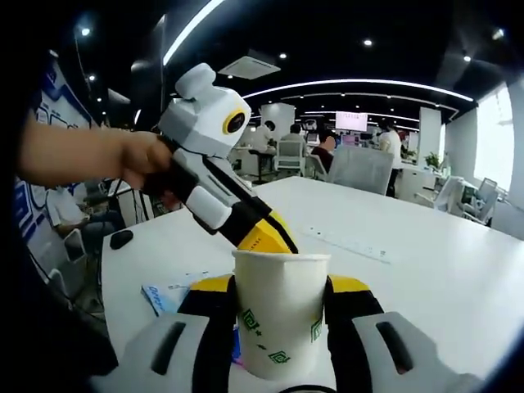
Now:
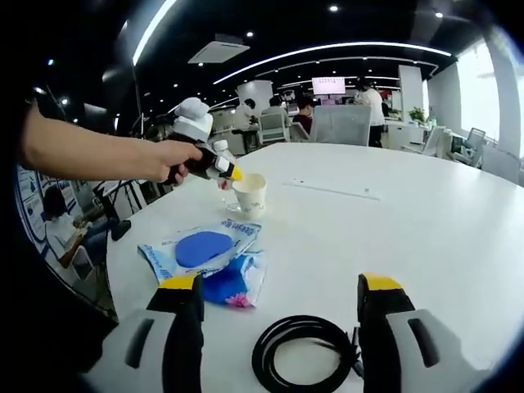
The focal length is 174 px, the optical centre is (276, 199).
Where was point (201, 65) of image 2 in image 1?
[230, 77]
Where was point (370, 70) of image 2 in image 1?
[392, 109]
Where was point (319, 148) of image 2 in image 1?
[336, 191]
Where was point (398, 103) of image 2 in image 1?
[414, 145]
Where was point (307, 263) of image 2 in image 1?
hidden
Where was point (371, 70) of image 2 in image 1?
[393, 109]
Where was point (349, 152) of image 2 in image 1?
[365, 201]
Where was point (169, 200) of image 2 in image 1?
[177, 220]
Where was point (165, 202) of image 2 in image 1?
[173, 222]
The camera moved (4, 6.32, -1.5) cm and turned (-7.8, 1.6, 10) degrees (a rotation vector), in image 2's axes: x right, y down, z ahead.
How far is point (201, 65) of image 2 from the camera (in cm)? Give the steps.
In image 1: (230, 77)
Lens distortion: too large to triangulate
Depth by eye ≈ 315.4 cm
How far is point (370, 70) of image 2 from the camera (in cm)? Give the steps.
In image 1: (392, 109)
Lens distortion: too large to triangulate
Depth by eye ≈ 378.1 cm
